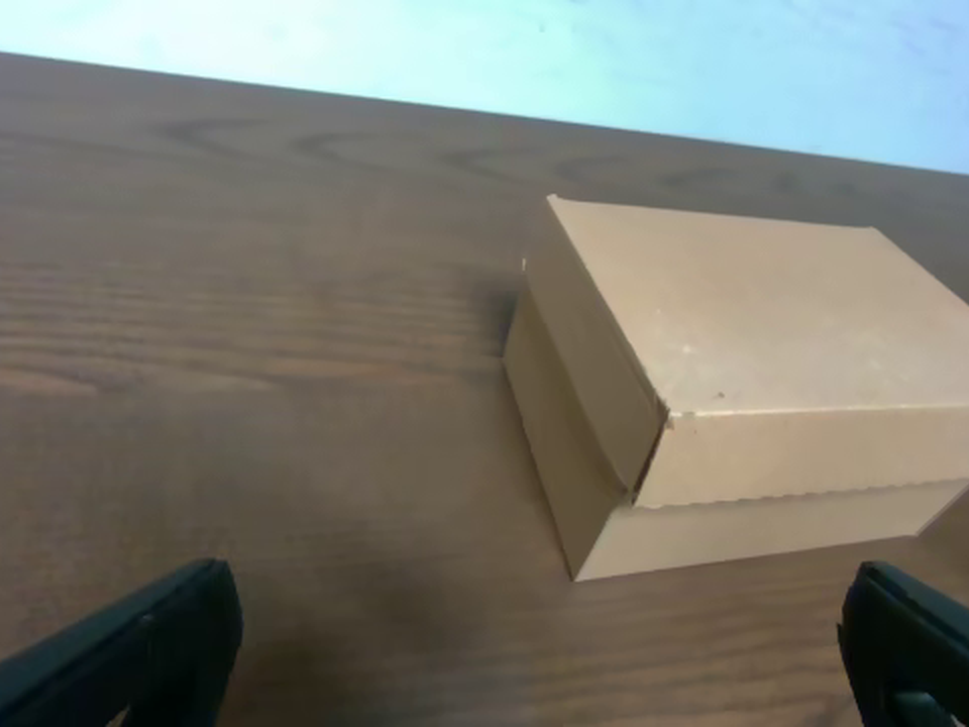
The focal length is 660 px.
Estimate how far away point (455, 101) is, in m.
0.599
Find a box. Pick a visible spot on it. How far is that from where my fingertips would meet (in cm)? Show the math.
Where the fingertips would meet: at (529, 596), depth ≈ 9.5 cm
Box: at (776, 396), depth ≈ 21.6 cm
Forward = object depth − fingertip depth = 21.6 − 9.5 = 12.1 cm
Right of the fingertips ≈ 8.0 cm
Down from the fingertips ≈ -2.3 cm
Total distance = √(forward² + right² + down²) = √(12.1² + 8.0² + (-2.3)²) = 14.7 cm
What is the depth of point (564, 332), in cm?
27.2
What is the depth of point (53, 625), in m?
0.211
